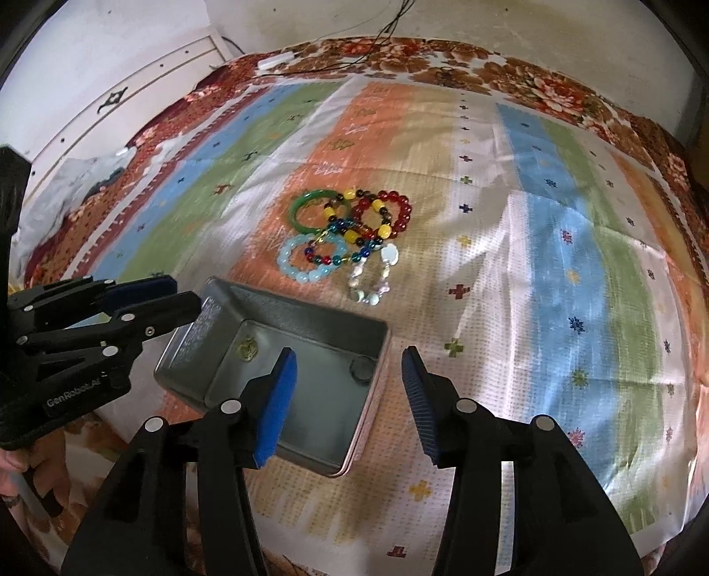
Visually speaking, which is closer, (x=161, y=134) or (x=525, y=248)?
(x=525, y=248)

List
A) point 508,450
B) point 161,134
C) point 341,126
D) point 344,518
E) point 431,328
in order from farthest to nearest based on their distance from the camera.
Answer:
point 161,134
point 341,126
point 431,328
point 344,518
point 508,450

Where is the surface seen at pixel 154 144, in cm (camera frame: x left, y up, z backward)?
(54.7, 40.0, -51.8)

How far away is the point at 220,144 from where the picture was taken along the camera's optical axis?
0.44m

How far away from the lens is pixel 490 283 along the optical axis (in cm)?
23.8

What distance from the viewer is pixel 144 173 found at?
448 mm

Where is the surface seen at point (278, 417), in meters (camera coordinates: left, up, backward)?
(0.024, -0.041, -0.079)

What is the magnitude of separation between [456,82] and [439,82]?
5.5 cm

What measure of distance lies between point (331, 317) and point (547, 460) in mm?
141

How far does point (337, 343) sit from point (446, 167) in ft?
0.92

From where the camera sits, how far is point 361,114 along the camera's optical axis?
443 millimetres

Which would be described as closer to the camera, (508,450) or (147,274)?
(508,450)

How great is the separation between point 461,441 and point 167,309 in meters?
0.14

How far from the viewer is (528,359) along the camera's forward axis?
19.6 centimetres

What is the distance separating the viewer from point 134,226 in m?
0.34

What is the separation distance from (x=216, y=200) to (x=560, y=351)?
45.1 centimetres

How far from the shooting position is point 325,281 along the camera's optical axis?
25.6 cm

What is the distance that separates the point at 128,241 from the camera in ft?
1.05

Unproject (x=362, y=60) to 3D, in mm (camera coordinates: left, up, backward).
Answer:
(-29, 734, -641)

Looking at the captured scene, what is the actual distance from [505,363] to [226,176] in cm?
44.0

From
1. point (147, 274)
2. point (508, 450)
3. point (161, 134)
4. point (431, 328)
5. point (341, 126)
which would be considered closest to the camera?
point (508, 450)

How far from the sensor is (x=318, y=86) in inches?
22.10
